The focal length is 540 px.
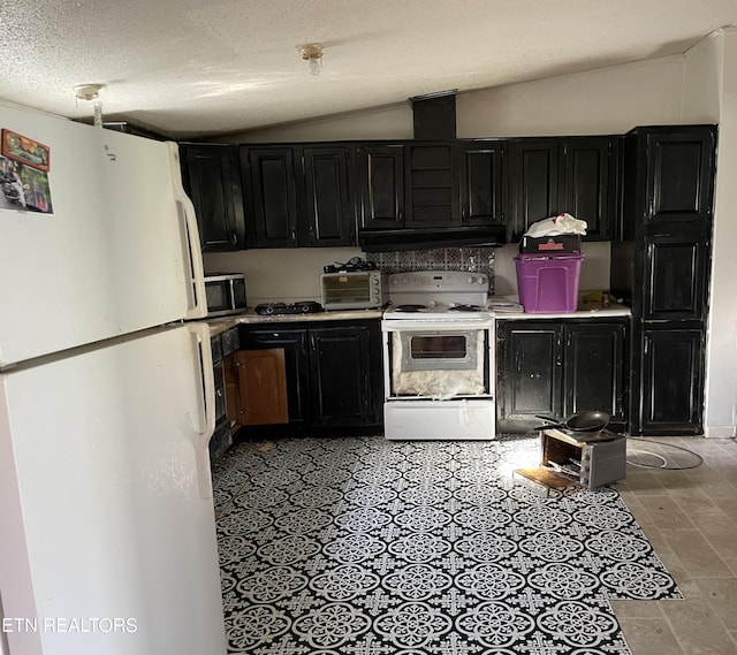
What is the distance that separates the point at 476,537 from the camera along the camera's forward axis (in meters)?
2.53

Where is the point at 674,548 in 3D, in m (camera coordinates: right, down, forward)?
(1.36, 0.98, 2.38)

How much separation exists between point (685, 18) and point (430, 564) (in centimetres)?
329

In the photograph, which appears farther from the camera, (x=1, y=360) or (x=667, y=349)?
(x=667, y=349)

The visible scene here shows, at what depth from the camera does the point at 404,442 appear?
3.83 meters

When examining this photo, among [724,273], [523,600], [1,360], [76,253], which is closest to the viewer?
[1,360]

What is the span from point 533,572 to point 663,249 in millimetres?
2408

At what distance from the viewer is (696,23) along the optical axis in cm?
320

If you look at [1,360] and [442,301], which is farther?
[442,301]

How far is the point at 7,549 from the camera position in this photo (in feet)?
2.92

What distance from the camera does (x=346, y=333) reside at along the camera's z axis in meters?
3.86

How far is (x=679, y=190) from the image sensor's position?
3.52 metres

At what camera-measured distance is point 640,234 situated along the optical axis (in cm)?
358

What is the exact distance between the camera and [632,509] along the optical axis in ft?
8.96

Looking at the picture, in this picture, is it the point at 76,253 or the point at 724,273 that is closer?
the point at 76,253

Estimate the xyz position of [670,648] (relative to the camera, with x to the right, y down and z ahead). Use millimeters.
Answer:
(1008, 1071, 1787)

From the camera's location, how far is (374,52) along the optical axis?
2.74m

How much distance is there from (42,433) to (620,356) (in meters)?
3.60

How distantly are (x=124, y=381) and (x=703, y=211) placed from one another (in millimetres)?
3708

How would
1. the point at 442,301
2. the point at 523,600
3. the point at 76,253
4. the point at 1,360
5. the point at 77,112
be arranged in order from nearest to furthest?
1. the point at 1,360
2. the point at 76,253
3. the point at 523,600
4. the point at 77,112
5. the point at 442,301

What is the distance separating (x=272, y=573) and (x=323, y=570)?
218 mm

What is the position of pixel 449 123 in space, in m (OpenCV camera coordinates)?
(0.60, -1.50, 3.95)

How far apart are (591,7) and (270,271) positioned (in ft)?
9.34
